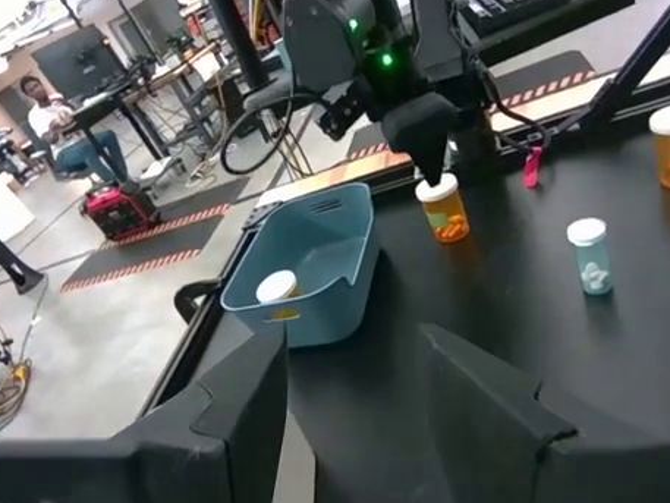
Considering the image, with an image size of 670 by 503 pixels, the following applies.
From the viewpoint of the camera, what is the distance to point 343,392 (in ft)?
1.42

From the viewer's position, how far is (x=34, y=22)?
14.961 feet

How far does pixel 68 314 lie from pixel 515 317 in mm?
3177

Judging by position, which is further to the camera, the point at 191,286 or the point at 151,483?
the point at 191,286

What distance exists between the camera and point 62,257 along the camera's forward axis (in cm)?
394.2

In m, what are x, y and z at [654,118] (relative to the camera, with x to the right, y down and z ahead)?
(0.295, -0.123, 0.452)

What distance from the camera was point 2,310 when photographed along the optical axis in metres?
3.55

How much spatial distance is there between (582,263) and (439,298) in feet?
0.44

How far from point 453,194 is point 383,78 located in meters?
0.15

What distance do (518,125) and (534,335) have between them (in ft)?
1.13

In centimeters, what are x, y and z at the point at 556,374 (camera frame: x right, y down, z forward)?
(16.4, 9.2, 35.8)

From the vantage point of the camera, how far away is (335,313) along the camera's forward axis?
18.19 inches

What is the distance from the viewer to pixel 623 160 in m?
0.52

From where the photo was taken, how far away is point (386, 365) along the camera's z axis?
0.43m

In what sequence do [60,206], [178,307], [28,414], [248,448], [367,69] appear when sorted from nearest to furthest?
[248,448] < [367,69] < [178,307] < [28,414] < [60,206]

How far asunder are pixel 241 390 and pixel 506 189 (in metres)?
0.56

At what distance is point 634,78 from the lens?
1.781 feet

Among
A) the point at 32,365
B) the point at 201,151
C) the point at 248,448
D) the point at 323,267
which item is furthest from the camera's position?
the point at 201,151

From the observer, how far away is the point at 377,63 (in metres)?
0.43

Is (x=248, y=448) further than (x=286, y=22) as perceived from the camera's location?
No

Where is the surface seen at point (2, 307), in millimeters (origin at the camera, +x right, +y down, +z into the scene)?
(-2634, 441, 3582)

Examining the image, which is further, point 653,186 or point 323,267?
point 323,267

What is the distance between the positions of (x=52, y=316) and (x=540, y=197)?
3.31 m
